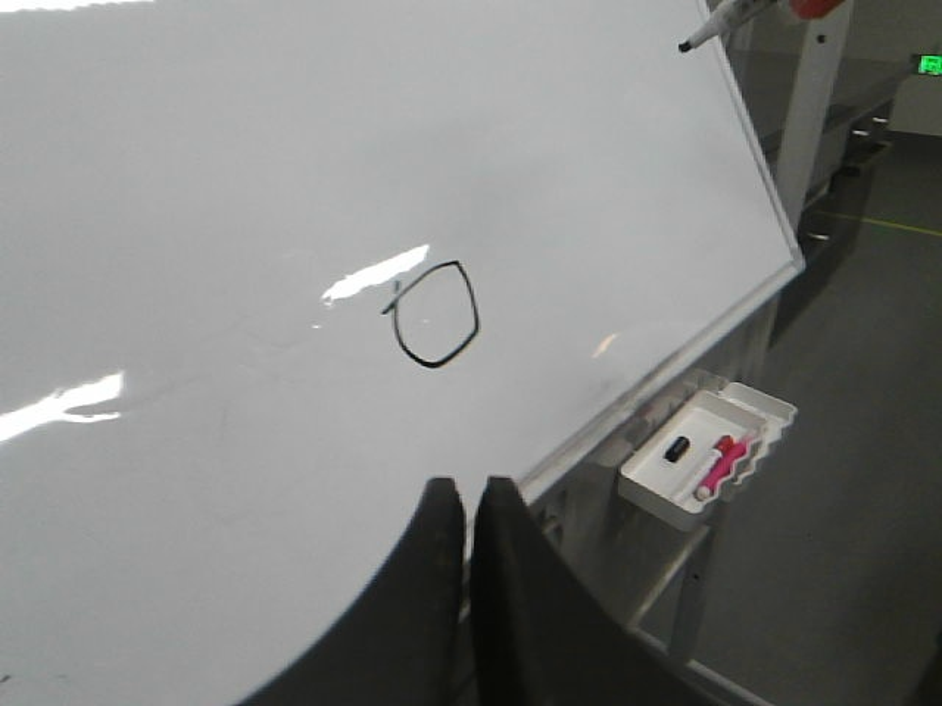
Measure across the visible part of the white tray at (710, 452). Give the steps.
Real span ≈ 9.7 cm
Opposite edges: (673, 416), (738, 484)
Apparent span = √((738 − 673)² + (484 − 416)²) = 94 px
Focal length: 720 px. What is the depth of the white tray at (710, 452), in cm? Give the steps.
Distance from the camera = focal length × real span / apparent span = 720 × 9.7 / 94 = 74.3 cm
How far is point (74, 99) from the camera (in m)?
0.333
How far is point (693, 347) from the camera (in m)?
0.671
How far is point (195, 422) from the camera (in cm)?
34.5
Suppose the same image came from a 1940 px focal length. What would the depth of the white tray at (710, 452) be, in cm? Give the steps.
Distance from the camera = focal length × real span / apparent span = 1940 × 9.7 / 94 = 200.2 cm
